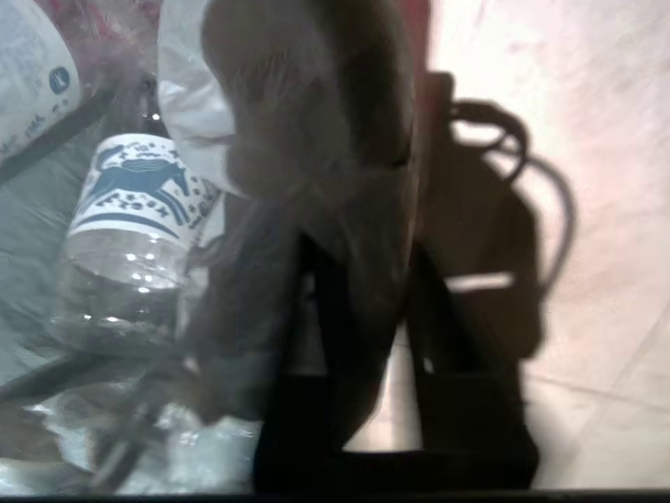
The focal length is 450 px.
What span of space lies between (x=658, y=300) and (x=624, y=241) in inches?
2.72

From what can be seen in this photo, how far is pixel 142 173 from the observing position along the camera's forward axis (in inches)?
7.30

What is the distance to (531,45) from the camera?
306 mm

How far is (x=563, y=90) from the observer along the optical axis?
12.51 inches

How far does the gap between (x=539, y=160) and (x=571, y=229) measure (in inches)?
2.66

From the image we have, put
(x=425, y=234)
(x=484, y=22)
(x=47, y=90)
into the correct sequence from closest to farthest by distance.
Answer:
1. (x=47, y=90)
2. (x=484, y=22)
3. (x=425, y=234)

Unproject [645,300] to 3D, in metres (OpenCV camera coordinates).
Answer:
(0.268, 0.042, 0.388)

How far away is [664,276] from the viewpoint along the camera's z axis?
37.6cm

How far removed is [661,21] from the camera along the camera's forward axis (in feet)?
0.958

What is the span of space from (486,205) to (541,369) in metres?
0.180

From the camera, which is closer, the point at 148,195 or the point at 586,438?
the point at 148,195

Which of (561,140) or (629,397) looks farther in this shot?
(629,397)

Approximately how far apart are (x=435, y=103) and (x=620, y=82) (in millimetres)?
126

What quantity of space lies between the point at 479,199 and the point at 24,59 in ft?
1.012

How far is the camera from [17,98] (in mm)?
154

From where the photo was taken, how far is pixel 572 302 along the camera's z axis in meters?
0.396

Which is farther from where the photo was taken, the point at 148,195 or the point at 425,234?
the point at 425,234

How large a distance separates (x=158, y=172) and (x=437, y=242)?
257 mm

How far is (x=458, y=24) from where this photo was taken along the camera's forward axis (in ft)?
0.999

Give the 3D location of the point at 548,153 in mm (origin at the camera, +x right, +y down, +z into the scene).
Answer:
(160, -74, 340)

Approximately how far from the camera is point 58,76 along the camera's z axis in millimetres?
165

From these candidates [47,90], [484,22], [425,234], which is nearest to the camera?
[47,90]

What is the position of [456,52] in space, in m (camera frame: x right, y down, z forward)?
(0.084, -0.138, 0.313)
